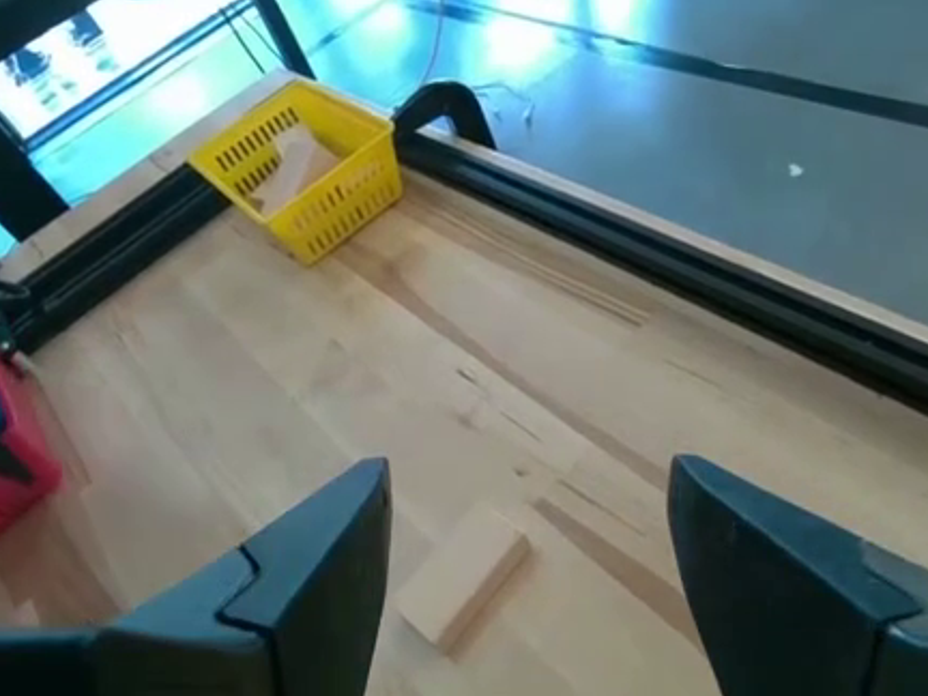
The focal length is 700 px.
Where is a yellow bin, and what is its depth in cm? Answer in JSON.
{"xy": [303, 168], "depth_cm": 47.8}
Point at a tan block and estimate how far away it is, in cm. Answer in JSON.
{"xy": [462, 587], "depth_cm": 29.6}
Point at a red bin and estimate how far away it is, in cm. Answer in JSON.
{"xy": [5, 471], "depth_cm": 39.5}
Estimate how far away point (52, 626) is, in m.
0.367
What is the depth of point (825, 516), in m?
0.283
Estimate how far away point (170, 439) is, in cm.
43.0
